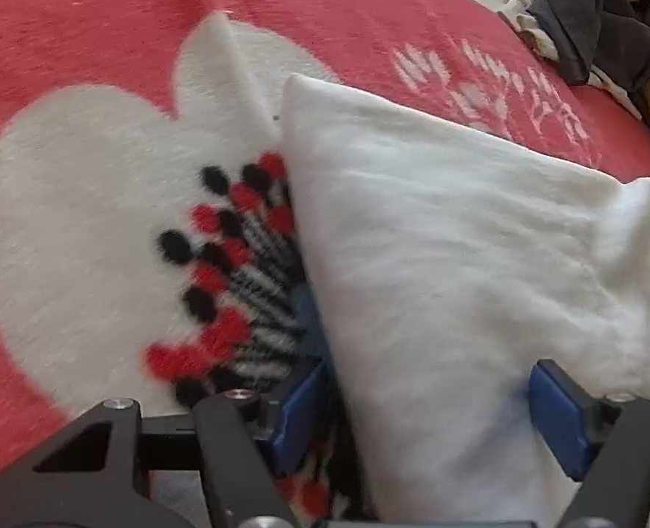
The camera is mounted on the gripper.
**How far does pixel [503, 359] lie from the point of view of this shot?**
5.7 inches

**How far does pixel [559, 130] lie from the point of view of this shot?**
13.3 inches

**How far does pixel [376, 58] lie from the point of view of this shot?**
10.3 inches

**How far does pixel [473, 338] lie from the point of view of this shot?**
5.7 inches

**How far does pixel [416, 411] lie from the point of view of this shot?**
5.3 inches

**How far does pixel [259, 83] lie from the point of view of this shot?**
8.0 inches

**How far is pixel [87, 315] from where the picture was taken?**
5.1 inches

